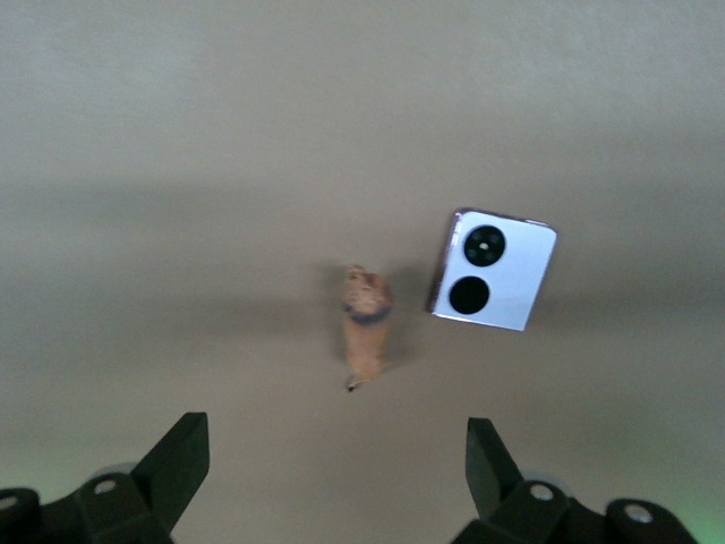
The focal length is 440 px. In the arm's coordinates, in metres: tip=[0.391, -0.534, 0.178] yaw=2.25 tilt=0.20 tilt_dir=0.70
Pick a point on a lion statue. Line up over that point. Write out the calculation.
Lion statue: pixel (365, 324)
Going straight down, the gripper lands at: (348, 320)
Offset right in the image ≈ 0.011 m
Offset up in the image ≈ -0.004 m
Image right, in the arm's axes = (cos(yaw), sin(yaw)) = (cos(2.25), sin(2.25)) = (-0.628, 0.778)
Image up, in the arm's axes = (-sin(yaw), cos(yaw)) = (-0.778, -0.628)
Move = offset right * image right + offset up * image up = 0.011 * (-0.628, 0.778) + (-0.004) * (-0.778, -0.628) = (-0.004, 0.011) m
New position = tip + move = (0.391, -0.534) + (-0.004, 0.011) = (0.387, -0.523) m
Length of the move = sqrt((-0.004)^2 + 0.011^2) = 0.012 m
Already lined up (within 0.02 m)? 0.012 < 0.02, so yes
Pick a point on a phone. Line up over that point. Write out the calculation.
Phone: pixel (495, 271)
Going straight down, the gripper lands at: (348, 320)
Offset right in the image ≈ 0.106 m
Offset up in the image ≈ 0.017 m
Image right, in the arm's axes = (cos(yaw), sin(yaw)) = (cos(2.25), sin(2.25)) = (-0.628, 0.778)
Image up, in the arm's axes = (-sin(yaw), cos(yaw)) = (-0.778, -0.628)
Move = offset right * image right + offset up * image up = 0.106 * (-0.628, 0.778) + 0.017 * (-0.778, -0.628) = (-0.080, 0.072) m
New position = tip + move = (0.391, -0.534) + (-0.080, 0.072) = (0.311, -0.462) m
Length of the move = sqrt((-0.080)^2 + 0.072^2) = 0.108 m
Already lined up (within 0.02 m)? 0.108 >= 0.02, so no
